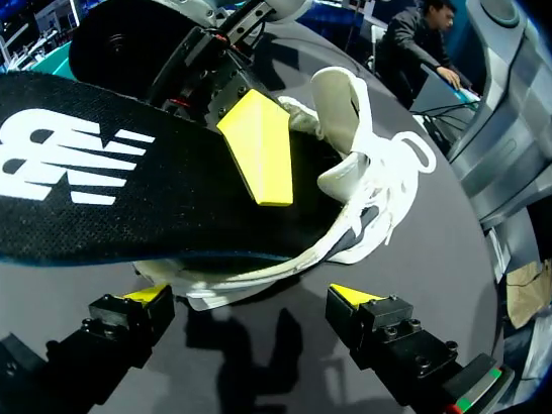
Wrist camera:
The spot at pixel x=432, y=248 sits 222 mm from the camera.
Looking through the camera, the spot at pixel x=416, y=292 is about 195 mm away.
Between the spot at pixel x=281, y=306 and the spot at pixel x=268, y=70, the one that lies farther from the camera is the spot at pixel x=268, y=70.
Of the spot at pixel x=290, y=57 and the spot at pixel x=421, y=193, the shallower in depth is the spot at pixel x=421, y=193.
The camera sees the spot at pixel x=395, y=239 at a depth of 222 mm.
